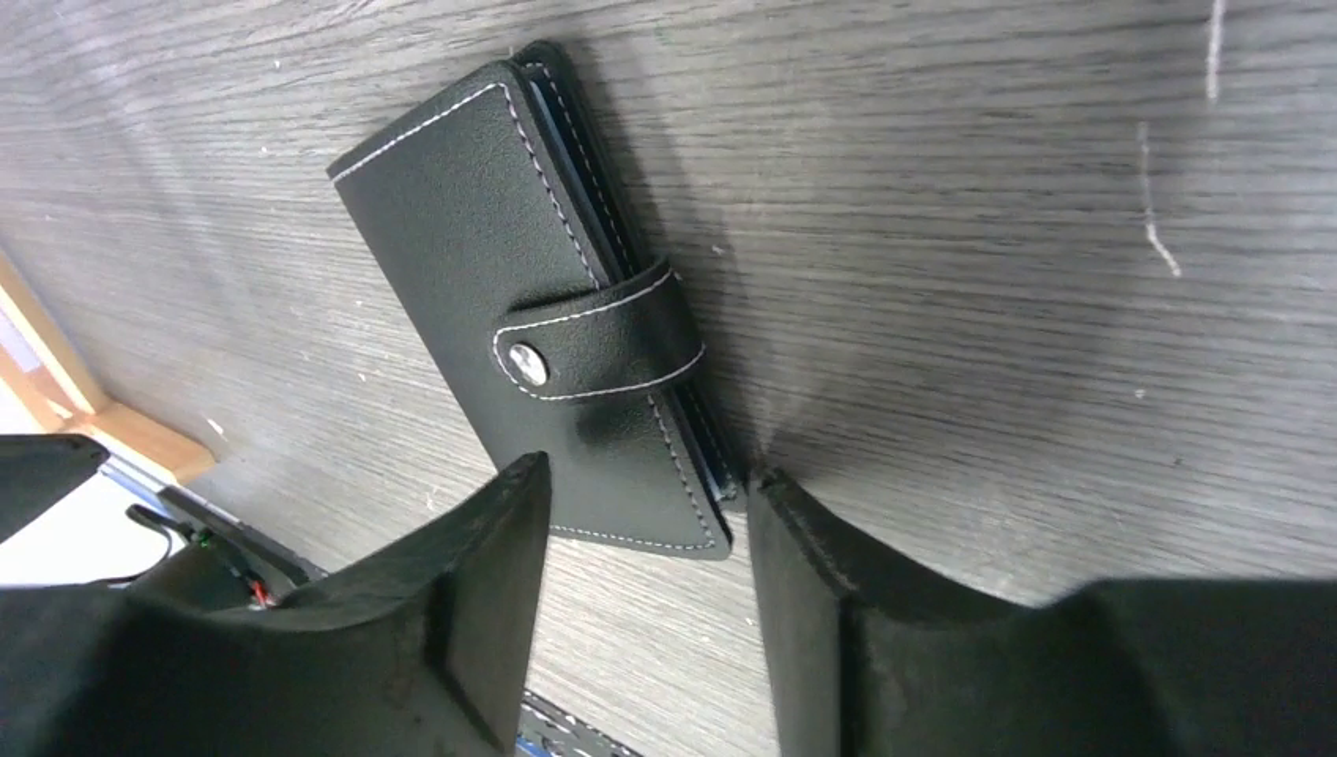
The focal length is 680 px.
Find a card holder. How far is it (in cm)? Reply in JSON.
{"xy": [480, 193], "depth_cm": 12.6}
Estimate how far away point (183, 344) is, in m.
0.33
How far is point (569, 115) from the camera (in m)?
0.12
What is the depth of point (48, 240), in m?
0.36
